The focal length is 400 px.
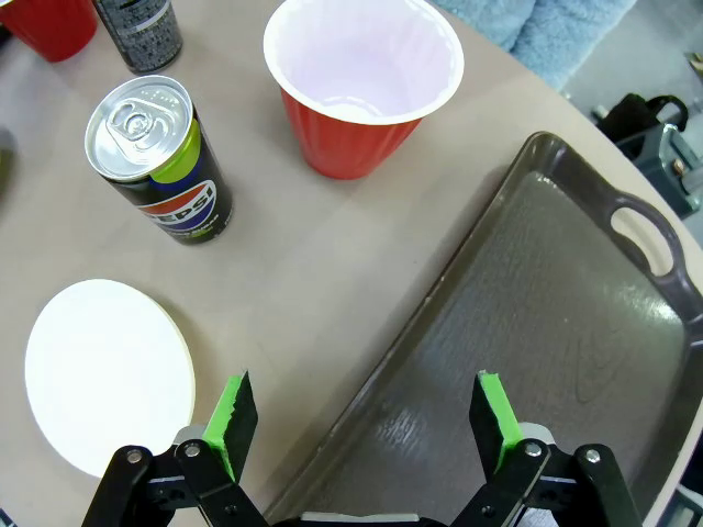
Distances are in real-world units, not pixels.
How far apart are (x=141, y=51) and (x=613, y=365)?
44.0 cm

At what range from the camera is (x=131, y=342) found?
188 mm

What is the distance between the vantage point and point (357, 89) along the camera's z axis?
0.835 feet

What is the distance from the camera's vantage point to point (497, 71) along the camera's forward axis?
0.994ft

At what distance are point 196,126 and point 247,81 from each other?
0.147 m

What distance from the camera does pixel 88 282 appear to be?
187 millimetres

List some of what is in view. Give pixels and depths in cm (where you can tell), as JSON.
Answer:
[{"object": "cup", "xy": [364, 77]}, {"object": "can", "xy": [158, 158], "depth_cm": 14.1}, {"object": "bowl", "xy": [104, 372], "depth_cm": 18.2}]

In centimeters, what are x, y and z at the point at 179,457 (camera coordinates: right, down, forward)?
(-4.5, 4.7, 8.7)

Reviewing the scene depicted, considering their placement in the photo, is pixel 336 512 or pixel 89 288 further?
pixel 336 512

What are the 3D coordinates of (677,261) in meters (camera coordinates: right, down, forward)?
(0.294, -0.010, 0.283)

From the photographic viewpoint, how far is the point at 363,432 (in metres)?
0.239

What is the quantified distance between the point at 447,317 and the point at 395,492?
0.401 feet

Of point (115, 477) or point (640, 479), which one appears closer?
point (115, 477)

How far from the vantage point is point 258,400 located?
9.37 inches

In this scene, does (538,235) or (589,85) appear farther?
(589,85)

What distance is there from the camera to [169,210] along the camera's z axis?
179mm

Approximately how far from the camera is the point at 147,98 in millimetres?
144

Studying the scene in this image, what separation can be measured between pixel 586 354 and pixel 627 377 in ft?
0.178
